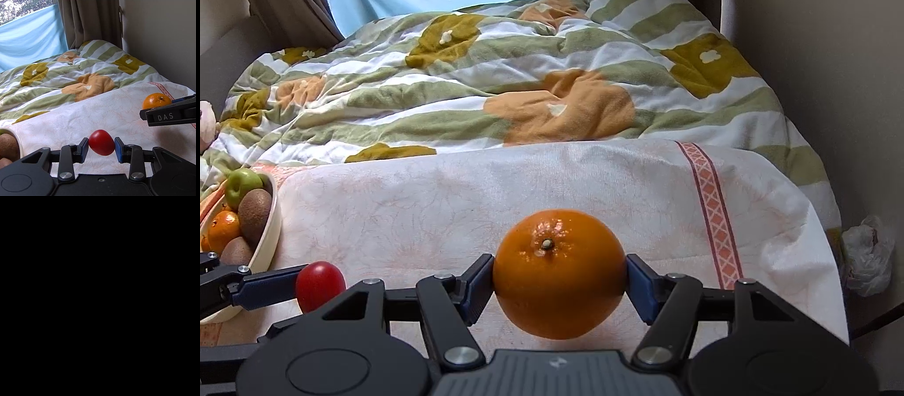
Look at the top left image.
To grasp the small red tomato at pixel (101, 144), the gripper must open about 0.034 m.
